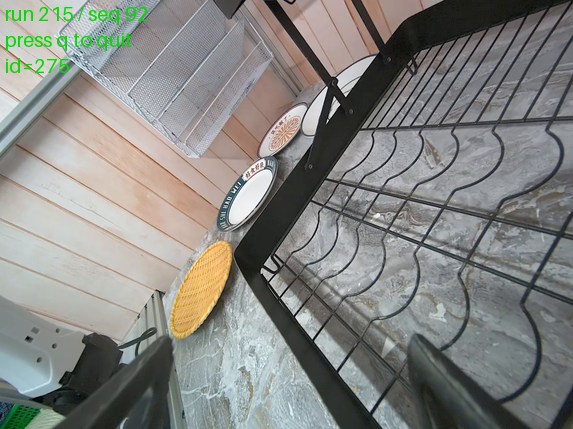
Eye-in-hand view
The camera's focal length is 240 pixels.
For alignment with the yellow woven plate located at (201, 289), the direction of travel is left.
